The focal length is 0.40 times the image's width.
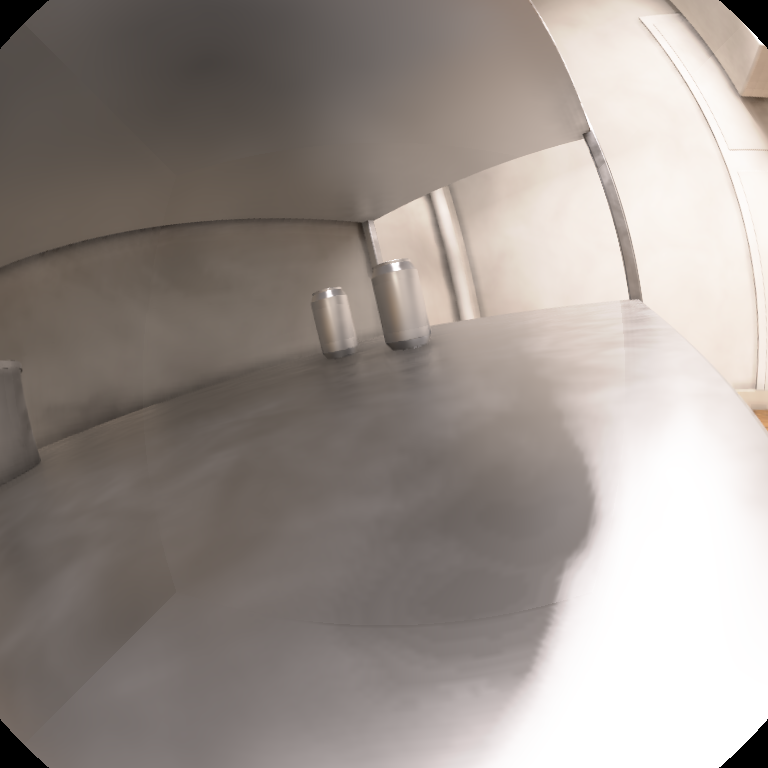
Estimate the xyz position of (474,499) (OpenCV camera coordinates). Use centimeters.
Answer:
(1.9, 2.5, 6.1)

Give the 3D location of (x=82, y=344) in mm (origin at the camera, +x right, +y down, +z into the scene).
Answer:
(-675, -88, 447)

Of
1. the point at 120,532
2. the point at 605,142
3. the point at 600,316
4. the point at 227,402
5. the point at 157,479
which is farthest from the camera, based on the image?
the point at 605,142

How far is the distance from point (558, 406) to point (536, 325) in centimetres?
31.4

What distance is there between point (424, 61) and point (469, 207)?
136.9 cm

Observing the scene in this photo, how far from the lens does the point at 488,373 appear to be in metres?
0.169

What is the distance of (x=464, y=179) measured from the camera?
1.425 metres

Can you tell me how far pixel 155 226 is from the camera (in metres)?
0.542

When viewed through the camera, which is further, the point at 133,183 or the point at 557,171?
the point at 557,171

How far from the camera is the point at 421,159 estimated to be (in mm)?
613

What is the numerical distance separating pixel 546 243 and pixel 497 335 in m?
1.309

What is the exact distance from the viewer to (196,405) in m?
0.341

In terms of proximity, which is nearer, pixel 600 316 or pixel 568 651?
pixel 568 651

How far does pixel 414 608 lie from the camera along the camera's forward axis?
0.037 metres

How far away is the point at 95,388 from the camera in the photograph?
0.473 m

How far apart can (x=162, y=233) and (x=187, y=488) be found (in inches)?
31.39

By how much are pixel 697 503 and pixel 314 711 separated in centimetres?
6.9

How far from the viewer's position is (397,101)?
373mm

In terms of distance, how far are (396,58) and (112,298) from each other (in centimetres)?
73.8

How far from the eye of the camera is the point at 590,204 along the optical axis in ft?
3.408

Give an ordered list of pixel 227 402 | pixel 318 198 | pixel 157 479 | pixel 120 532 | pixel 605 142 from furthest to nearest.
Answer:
pixel 605 142
pixel 318 198
pixel 227 402
pixel 157 479
pixel 120 532

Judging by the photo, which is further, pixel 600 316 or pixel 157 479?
pixel 600 316

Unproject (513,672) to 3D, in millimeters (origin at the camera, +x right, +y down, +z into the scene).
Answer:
(15, 33, 22)
